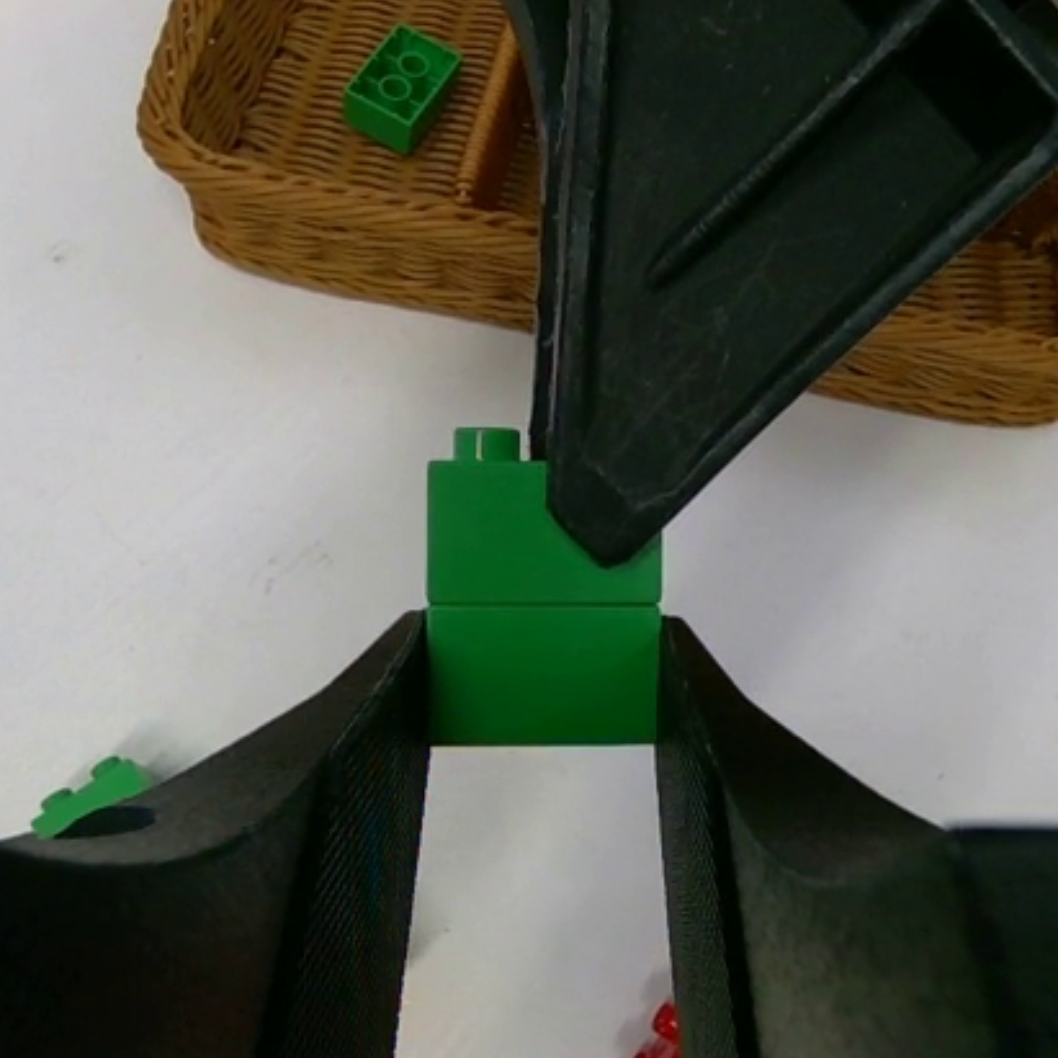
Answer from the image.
Question: Would a ruler show the green lego seen at (397,96) as wider than 0.02 m? Yes or no?
Answer: Yes

Question: The brown woven tray seen at (1048,310) — depth? [meters] No need to be exact.
Answer: Around 0.44 m

Question: When you look at this picture and think about how far things are from the camera, which would you say is nearer, the green lego seen at (397,96) or the small green brick seen at (518,675)?
Answer: The small green brick

